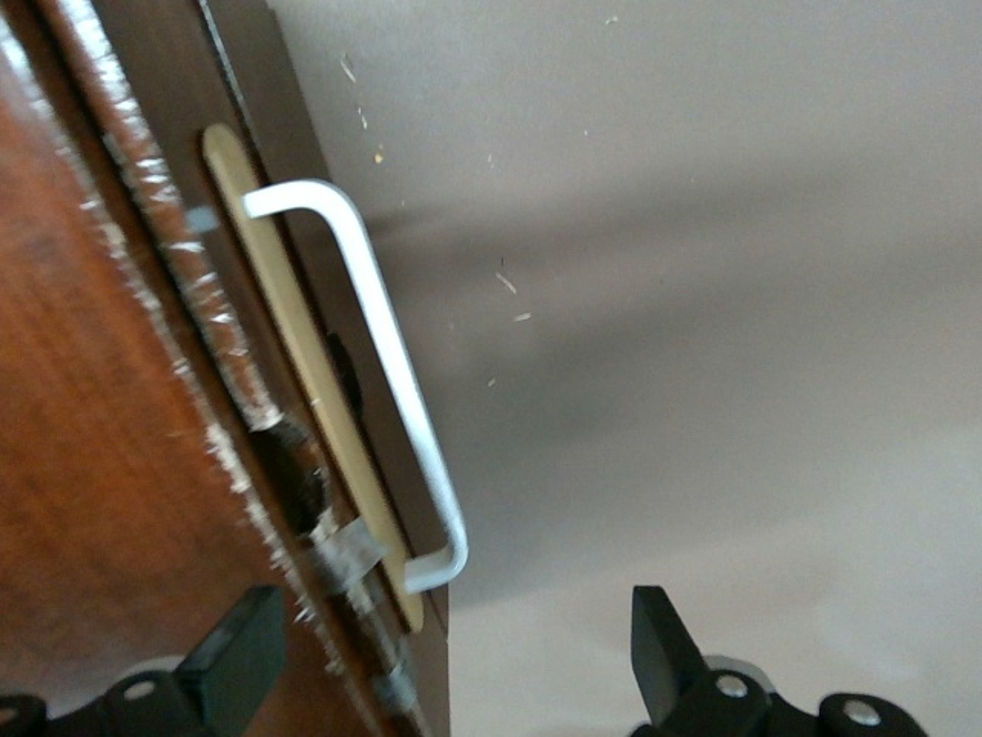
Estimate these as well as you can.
required lateral move for the white handle at pixel <427, 571>: left
fingertip plane to the white handle at pixel <427, 571>: 7.6 cm
